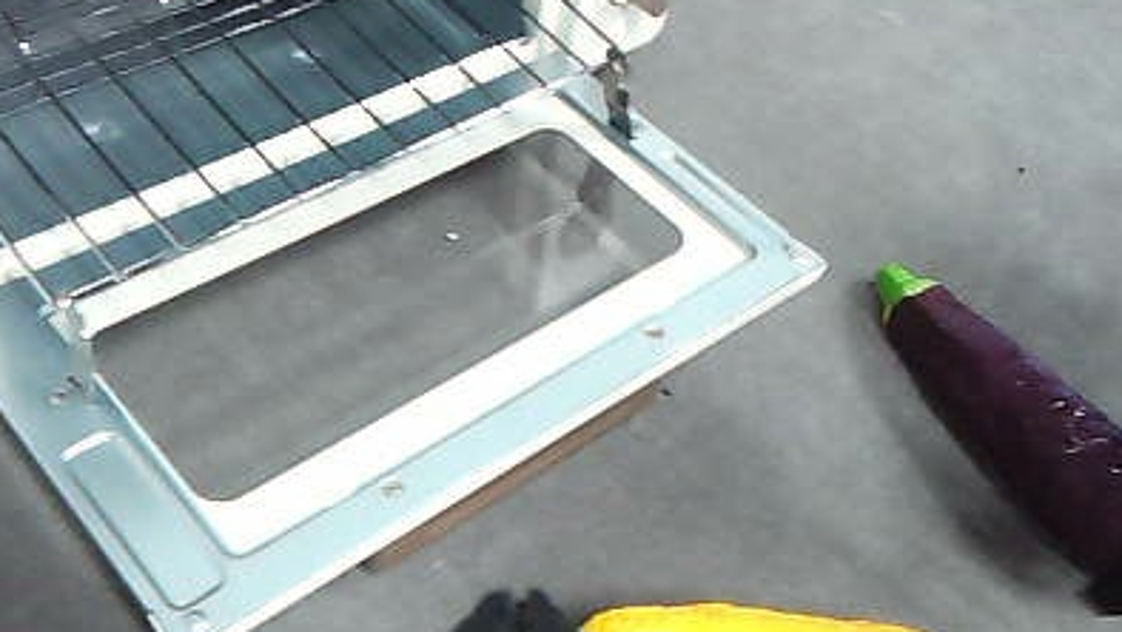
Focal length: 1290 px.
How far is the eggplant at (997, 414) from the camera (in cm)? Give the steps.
True size ≈ 4.3 cm
Endpoints: (965, 447), (1046, 367)
Size in pixels = √((1046 - 965)² + (447 - 367)²) = 114 px
Depth = focal length × true size / size in pixels = 1290 × 4.3 / 114 = 48.7 cm
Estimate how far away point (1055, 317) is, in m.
0.58
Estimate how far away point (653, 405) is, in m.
0.52
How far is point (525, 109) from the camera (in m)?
0.56
